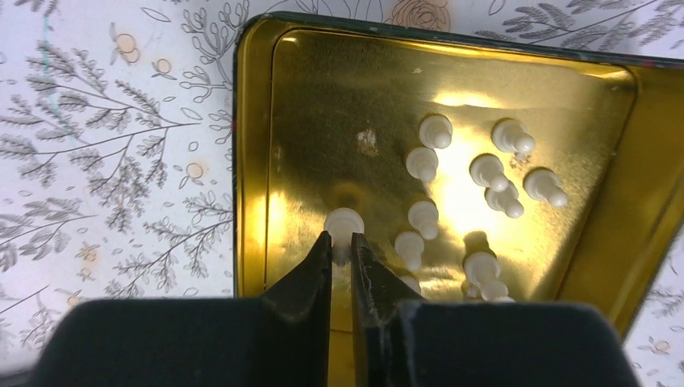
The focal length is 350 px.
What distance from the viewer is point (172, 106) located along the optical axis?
0.588ft

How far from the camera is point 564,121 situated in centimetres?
16.5

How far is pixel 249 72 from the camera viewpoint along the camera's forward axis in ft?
0.433

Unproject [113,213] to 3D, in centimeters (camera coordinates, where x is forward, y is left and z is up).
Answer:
(20.4, 13.7, -0.9)

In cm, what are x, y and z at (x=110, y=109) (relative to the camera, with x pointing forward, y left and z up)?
(18.2, 12.4, 4.7)

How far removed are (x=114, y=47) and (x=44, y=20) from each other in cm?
3.4

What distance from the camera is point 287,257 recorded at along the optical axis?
0.203m

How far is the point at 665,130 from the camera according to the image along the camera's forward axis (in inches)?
5.50

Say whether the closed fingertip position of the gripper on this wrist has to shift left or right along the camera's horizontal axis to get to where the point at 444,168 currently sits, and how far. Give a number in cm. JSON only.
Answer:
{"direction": "right", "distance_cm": 5.1}

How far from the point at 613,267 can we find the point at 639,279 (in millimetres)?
16

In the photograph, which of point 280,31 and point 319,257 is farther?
point 280,31

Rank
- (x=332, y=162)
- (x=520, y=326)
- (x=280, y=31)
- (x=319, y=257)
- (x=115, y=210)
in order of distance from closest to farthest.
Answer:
1. (x=520, y=326)
2. (x=319, y=257)
3. (x=280, y=31)
4. (x=332, y=162)
5. (x=115, y=210)

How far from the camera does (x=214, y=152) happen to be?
0.611 feet

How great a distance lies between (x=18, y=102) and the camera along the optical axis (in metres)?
0.184

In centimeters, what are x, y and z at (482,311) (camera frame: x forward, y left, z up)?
(3.3, -1.3, -1.1)

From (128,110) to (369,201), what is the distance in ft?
0.445

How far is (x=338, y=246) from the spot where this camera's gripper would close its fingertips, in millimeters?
21

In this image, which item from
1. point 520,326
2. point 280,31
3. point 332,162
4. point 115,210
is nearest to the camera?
point 520,326

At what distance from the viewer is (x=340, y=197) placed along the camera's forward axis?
0.613ft

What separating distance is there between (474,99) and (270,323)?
15.8 centimetres

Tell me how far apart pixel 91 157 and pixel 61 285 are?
97mm

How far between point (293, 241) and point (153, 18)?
13.1 cm

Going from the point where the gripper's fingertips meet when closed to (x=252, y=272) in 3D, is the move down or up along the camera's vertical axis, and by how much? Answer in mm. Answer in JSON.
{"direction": "down", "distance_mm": 21}

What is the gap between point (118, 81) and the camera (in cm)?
17.7

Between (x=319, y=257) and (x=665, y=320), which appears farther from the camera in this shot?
(x=665, y=320)

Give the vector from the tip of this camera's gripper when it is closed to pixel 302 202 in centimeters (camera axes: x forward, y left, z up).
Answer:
(4.1, 2.2, 1.5)

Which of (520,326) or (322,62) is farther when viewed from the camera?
(322,62)
